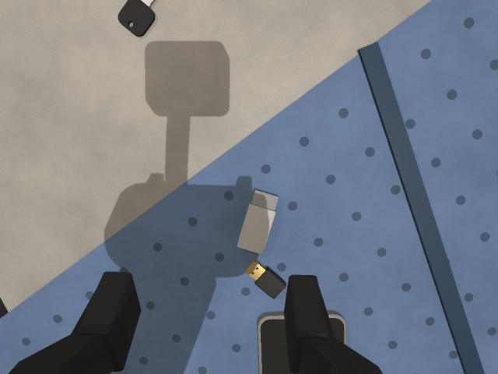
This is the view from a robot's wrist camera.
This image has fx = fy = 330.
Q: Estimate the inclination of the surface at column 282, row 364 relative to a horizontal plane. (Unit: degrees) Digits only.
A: 0
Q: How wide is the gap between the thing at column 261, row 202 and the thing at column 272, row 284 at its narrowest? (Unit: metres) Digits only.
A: 0.008
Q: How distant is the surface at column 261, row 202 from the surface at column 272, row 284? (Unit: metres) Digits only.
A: 0.065
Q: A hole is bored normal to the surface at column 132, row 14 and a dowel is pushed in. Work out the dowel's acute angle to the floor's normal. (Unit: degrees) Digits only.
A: 0
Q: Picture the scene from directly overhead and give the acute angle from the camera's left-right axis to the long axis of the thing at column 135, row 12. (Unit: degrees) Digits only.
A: 51
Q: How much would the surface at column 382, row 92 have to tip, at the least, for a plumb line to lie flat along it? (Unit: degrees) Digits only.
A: 90
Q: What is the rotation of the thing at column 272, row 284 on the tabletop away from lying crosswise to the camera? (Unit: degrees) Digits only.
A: 41
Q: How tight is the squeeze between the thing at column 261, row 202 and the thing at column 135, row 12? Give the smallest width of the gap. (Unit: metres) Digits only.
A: 0.141
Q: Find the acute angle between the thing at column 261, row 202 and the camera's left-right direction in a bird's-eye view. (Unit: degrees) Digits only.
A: 73
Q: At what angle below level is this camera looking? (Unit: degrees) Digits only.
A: 82
